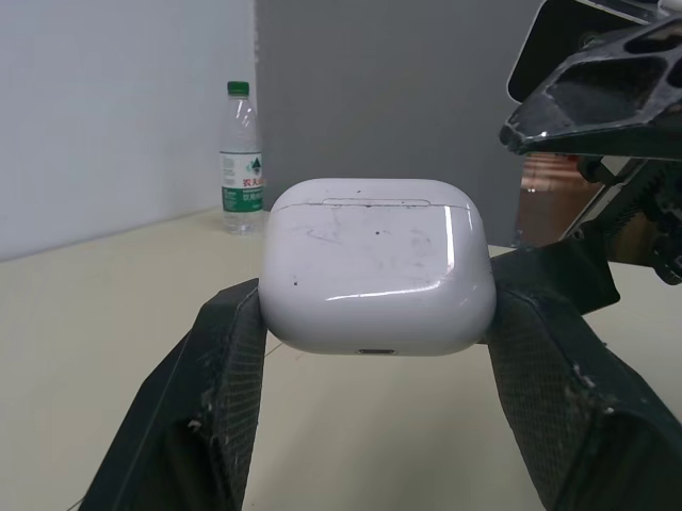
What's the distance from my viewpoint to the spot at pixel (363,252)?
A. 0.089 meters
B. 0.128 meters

A. 0.089 meters

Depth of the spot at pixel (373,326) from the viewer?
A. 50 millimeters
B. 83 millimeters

B. 83 millimeters

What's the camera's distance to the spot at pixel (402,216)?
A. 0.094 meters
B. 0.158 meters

A. 0.094 meters

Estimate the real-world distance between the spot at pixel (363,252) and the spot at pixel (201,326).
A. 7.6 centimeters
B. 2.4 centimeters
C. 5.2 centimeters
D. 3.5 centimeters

D. 3.5 centimeters

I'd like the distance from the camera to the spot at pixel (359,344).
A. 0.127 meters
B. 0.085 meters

B. 0.085 meters

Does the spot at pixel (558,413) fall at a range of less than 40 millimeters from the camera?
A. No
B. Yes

A. No

